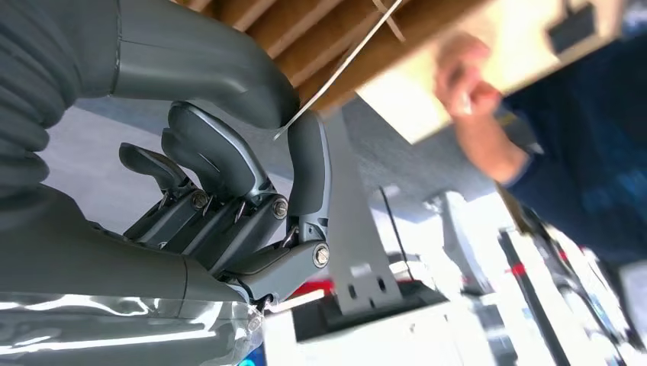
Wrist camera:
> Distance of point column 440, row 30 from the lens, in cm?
about 20.6 centimeters
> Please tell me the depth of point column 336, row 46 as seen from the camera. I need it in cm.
about 22.8 centimeters
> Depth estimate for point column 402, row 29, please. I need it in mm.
about 226 millimeters
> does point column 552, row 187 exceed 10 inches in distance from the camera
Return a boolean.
true
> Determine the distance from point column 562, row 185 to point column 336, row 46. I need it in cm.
about 54.7 centimeters
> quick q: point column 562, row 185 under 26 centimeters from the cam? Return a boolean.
false
